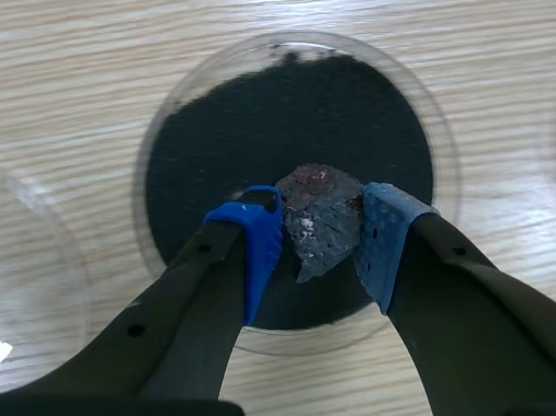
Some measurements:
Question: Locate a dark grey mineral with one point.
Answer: (319, 216)

